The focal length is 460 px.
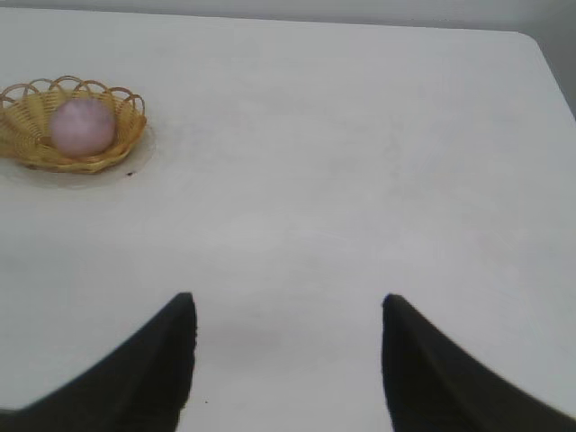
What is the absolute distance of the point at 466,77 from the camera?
586 millimetres

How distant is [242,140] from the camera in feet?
1.69

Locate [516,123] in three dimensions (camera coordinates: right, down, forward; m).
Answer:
(0.254, -0.094, 0.526)

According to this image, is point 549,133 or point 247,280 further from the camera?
point 549,133

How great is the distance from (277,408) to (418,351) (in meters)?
0.26

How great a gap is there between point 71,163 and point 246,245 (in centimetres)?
19.9

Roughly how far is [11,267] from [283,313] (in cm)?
24.4

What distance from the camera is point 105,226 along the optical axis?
438 millimetres

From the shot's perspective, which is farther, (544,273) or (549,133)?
(549,133)

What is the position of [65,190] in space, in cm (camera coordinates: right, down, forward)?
(-22.7, -1.7, 46.9)

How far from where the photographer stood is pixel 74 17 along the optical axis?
70.4 centimetres

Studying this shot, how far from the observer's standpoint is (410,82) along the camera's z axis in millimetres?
582

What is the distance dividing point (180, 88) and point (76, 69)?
5.87 inches

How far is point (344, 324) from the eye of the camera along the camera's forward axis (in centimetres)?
36.9

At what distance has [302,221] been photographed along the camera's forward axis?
438 mm

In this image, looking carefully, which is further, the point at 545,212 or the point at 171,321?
the point at 545,212

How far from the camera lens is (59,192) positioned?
46.7cm

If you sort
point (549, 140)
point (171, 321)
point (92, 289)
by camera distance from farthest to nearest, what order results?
1. point (549, 140)
2. point (92, 289)
3. point (171, 321)

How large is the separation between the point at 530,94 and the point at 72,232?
20.96 inches

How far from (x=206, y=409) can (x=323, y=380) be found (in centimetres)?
8.6

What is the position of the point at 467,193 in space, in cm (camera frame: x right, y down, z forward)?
(17.5, -1.4, 45.8)

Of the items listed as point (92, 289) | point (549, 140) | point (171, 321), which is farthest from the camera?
point (549, 140)

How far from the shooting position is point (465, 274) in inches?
15.65
